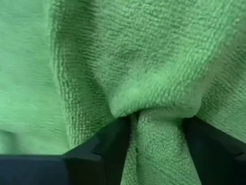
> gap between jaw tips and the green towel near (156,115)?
1.1 centimetres away.
